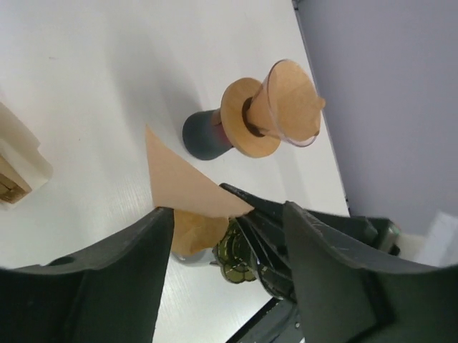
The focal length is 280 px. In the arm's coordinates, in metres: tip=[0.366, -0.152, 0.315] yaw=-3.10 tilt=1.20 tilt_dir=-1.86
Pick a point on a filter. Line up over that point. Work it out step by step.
Filter: pixel (187, 187)
Where the gripper would land: (189, 210)
Gap right in the picture ~ -0.003 m
Gap up in the picture ~ 0.015 m
Picture right, in the arm's axes = (cos(yaw), sin(yaw)) = (cos(-3.10), sin(-3.10)) = (-0.999, -0.042)
Picture up, in the arm's axes = (-sin(yaw), cos(yaw)) = (0.042, -0.999)
Move = gap right * picture right + gap up * picture up = -0.003 * (-0.999, -0.042) + 0.015 * (0.042, -0.999) = (0.004, -0.015) m
New position = tip + move = (0.366, -0.152) + (0.004, -0.015) = (0.370, -0.167) m
Distance to move = sqrt(0.004**2 + (-0.015)**2) = 0.016 m
Lined up before the move (within 0.02 m)? 0.016 < 0.02, so yes
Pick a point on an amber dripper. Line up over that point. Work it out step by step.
Amber dripper: pixel (290, 107)
Where the gripper would land: (189, 210)
Gap right in the picture ~ 0.213 m
Gap up in the picture ~ 0.162 m
Picture right, in the arm's axes = (cos(yaw), sin(yaw)) = (cos(-3.10), sin(-3.10)) = (-0.999, -0.042)
Picture up, in the arm's axes = (-sin(yaw), cos(yaw)) = (0.042, -0.999)
Move = gap right * picture right + gap up * picture up = 0.213 * (-0.999, -0.042) + 0.162 * (0.042, -0.999) = (-0.206, -0.171) m
New position = tip + move = (0.366, -0.152) + (-0.206, -0.171) = (0.160, -0.323) m
Distance to move = sqrt((-0.206)**2 + (-0.171)**2) = 0.268 m
Lined up before the move (within 0.02 m)? 0.268 >= 0.02, so no
